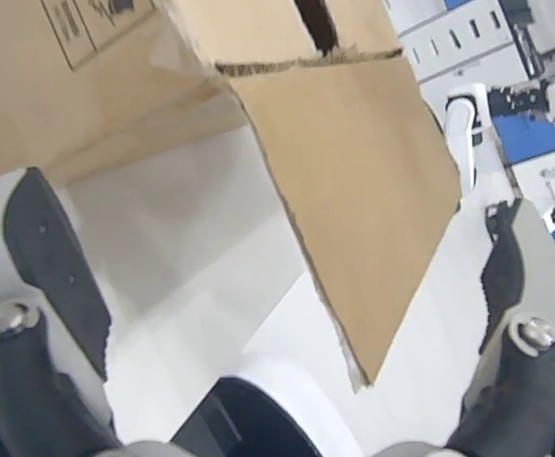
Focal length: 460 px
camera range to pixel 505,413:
7 cm
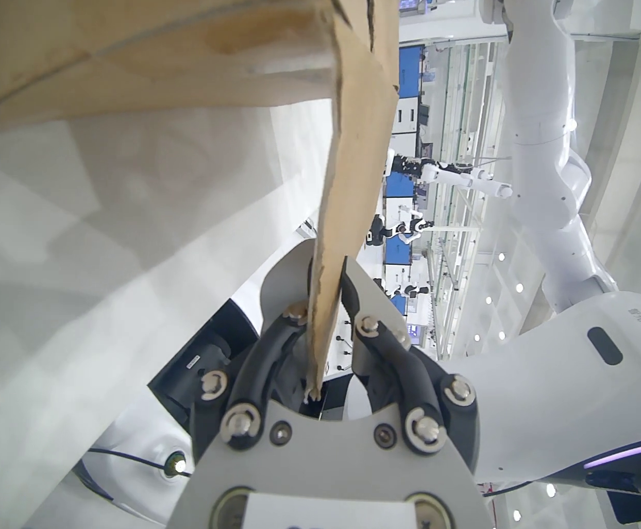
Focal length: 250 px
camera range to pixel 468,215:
623 cm
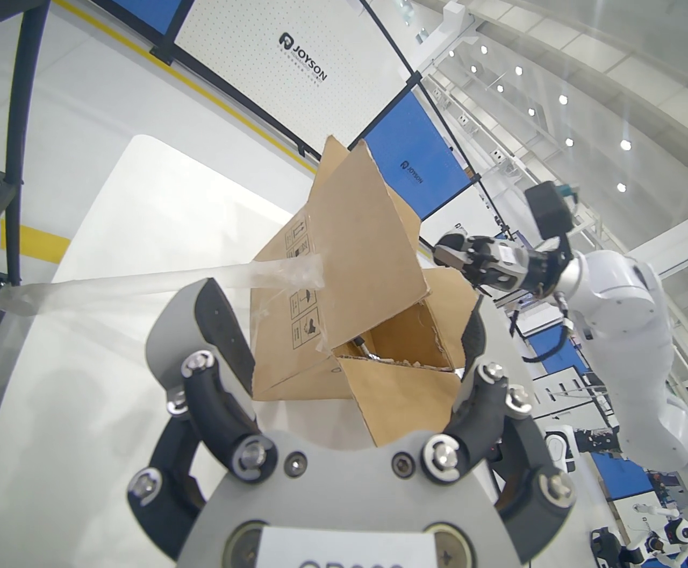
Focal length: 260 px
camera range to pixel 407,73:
198 cm
